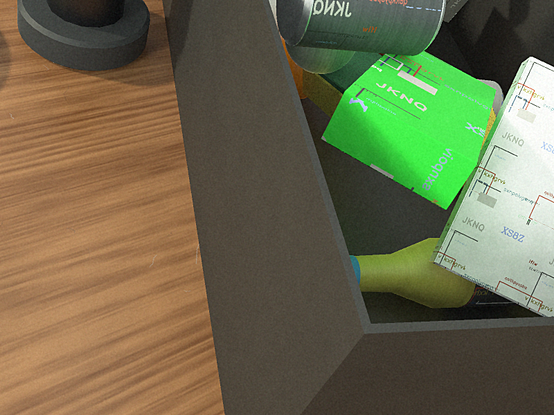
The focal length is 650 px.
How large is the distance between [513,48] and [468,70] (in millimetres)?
80

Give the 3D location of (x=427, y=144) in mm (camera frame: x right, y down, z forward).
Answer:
(93, -39, 400)

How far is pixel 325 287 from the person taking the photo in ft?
0.991

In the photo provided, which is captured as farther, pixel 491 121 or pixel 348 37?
pixel 491 121

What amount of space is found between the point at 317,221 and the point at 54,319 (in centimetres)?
24.7

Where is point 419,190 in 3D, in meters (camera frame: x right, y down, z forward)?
(0.091, -0.011, 0.414)

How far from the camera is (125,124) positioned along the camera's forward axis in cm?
60.9

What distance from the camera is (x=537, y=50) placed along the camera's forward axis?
2.401ft

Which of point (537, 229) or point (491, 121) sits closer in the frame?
point (537, 229)

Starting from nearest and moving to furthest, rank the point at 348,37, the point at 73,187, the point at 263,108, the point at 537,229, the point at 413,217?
the point at 263,108, the point at 348,37, the point at 537,229, the point at 73,187, the point at 413,217

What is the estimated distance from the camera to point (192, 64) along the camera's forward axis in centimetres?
58.6

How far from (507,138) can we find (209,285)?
10.37 inches

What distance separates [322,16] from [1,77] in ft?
1.065

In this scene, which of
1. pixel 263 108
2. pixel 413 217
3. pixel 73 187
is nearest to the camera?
pixel 263 108

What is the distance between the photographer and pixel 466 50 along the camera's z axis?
33.64 inches

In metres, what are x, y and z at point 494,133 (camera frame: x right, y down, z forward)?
(0.174, -0.059, 0.517)

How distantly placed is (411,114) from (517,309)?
0.899ft

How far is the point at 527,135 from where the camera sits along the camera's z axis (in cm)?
51.6

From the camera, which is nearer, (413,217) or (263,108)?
(263,108)

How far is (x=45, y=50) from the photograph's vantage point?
0.621 metres

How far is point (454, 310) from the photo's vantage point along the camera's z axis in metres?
0.576

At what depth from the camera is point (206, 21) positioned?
540 mm

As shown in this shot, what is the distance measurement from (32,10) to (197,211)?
26.1cm
